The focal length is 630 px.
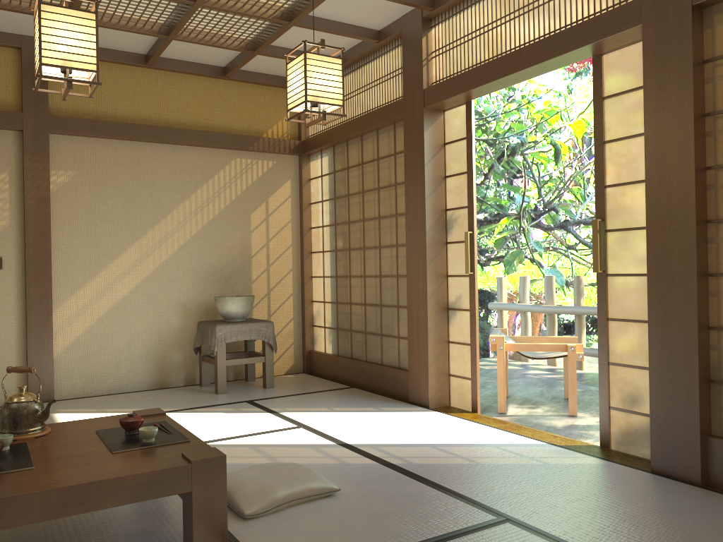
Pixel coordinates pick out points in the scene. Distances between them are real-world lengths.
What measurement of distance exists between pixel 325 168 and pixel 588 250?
17.8 ft

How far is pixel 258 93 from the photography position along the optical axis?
6209 millimetres

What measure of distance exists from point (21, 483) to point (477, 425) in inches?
109

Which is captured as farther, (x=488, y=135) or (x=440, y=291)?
(x=488, y=135)

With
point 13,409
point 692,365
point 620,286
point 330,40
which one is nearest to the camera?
point 13,409

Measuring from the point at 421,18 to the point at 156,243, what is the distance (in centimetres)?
301

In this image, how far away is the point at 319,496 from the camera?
9.22 feet

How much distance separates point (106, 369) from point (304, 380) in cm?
175

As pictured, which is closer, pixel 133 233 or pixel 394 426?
pixel 394 426

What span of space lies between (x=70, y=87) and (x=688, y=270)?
2831mm

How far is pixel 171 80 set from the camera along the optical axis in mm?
5763

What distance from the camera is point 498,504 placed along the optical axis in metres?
2.71

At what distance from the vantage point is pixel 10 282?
5075 mm

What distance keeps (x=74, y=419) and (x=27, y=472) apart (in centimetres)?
248

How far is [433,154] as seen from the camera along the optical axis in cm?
468

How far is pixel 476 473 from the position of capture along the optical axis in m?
3.11

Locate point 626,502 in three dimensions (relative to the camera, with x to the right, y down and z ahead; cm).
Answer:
(114, 100, 269)

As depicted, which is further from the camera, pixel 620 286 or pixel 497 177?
pixel 497 177

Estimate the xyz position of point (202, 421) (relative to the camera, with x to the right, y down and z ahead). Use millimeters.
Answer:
(-1096, 1042, 4329)

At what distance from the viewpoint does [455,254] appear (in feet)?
15.3

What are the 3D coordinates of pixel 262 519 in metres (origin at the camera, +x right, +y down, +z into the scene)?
(-0.41, 1.03, 2.59)

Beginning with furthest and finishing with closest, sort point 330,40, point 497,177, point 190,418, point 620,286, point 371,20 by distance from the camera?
point 497,177 > point 330,40 > point 371,20 > point 190,418 > point 620,286

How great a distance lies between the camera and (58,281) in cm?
526
